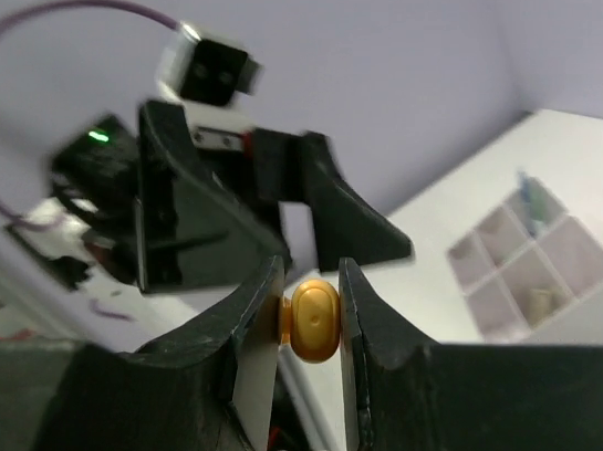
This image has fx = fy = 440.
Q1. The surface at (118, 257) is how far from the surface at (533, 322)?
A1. about 18.0 in

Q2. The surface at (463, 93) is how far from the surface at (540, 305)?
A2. about 20.9 in

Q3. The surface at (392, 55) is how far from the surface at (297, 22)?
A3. about 7.6 in

